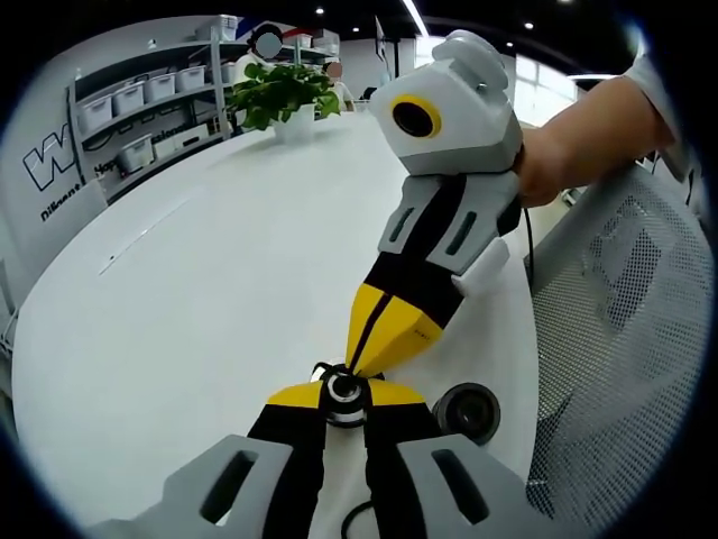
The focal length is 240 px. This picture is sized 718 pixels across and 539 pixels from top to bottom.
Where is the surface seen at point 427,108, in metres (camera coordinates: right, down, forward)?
(0.035, -0.079, 0.090)

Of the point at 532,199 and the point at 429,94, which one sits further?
the point at 532,199

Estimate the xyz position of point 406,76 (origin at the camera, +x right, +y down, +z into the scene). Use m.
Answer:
(0.025, -0.097, 0.086)

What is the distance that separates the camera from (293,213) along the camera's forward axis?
30.6 cm

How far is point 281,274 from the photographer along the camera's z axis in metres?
0.220

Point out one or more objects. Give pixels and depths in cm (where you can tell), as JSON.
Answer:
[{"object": "mesh chair", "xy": [628, 338]}, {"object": "small metal wheel", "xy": [342, 395], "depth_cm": 12.5}]

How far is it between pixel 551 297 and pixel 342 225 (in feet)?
0.837

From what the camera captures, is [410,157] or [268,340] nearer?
[410,157]

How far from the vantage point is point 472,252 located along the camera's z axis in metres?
0.096

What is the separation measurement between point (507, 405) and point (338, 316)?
0.147 meters

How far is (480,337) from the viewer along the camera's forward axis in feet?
0.542

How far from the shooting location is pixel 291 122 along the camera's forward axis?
0.636 meters

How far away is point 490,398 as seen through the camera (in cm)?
11.2

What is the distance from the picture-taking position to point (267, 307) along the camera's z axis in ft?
0.627

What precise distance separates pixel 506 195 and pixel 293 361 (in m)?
0.165

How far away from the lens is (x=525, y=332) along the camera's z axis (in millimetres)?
164

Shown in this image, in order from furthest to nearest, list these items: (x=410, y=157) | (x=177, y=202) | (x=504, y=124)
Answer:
(x=177, y=202) → (x=410, y=157) → (x=504, y=124)

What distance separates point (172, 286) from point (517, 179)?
0.317 meters
